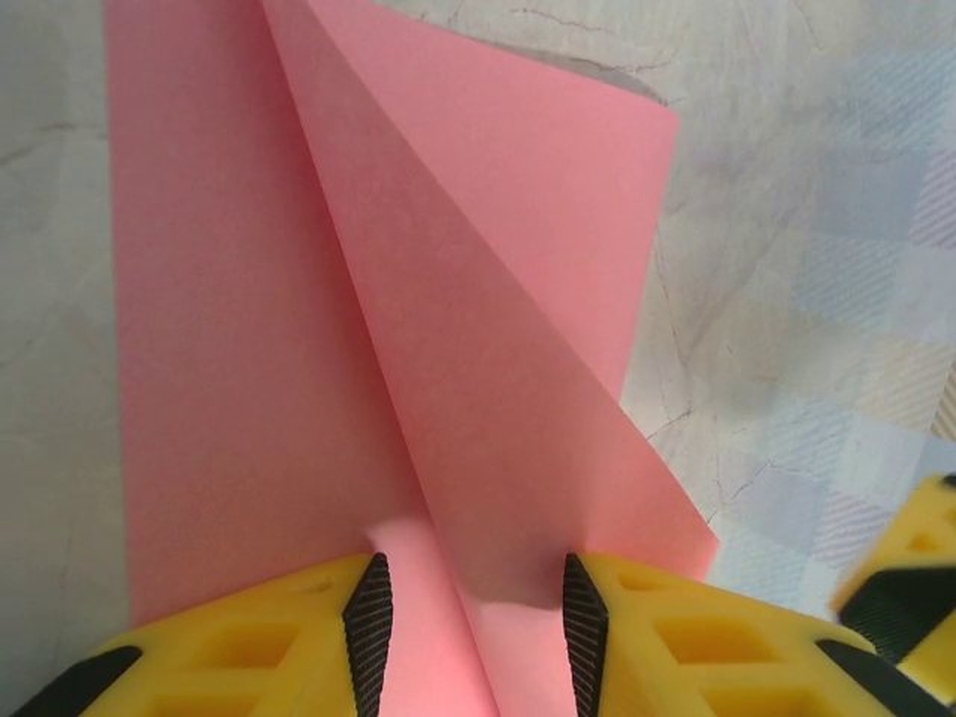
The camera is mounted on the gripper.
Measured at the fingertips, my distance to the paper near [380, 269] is 5 cm.
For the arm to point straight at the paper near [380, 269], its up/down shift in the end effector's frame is 5 cm up.
